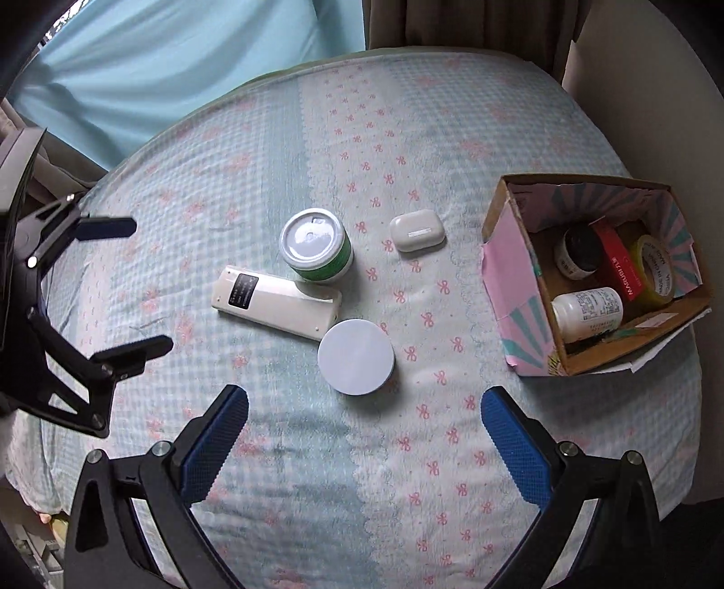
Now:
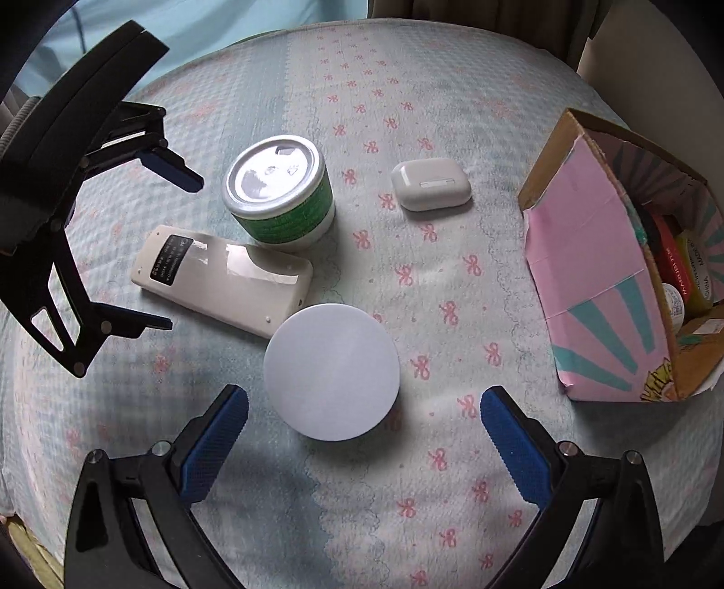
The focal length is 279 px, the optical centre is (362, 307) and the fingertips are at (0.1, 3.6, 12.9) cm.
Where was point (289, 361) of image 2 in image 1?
[332, 353]
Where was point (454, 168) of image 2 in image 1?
[432, 218]
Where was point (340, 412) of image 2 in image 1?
[361, 380]
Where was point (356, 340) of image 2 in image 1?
[368, 340]
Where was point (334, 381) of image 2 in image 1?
[356, 364]
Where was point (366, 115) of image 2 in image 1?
[370, 173]
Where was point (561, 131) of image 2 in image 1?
[499, 191]
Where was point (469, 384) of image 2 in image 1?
[442, 364]
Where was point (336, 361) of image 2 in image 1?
[356, 353]
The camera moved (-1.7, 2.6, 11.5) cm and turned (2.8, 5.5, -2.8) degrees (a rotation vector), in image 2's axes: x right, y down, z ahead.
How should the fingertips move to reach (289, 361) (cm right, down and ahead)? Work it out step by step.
In image 1: (332, 353)
Lens distortion: too large to triangulate
Depth ≈ 15.0 cm
Right of the camera ≈ -4.1 cm
Down from the camera ≈ 3.0 cm
From the fingertips = (right, down, depth) − fingertips = (-4.1, 3.0, 15.0) − (0.1, 3.6, 12.9) = (-4.2, -0.6, 2.1) cm
Between the fingers? no
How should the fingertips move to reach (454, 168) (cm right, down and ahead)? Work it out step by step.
In image 1: (432, 218)
Lens distortion: too large to triangulate
Depth ≈ 18.1 cm
Right of the camera ≈ 6.9 cm
Down from the camera ≈ -10.4 cm
From the fingertips = (right, down, depth) − fingertips = (6.9, -10.4, 18.1) − (0.1, 3.6, 12.9) = (6.8, -14.0, 5.2) cm
Between the fingers? no
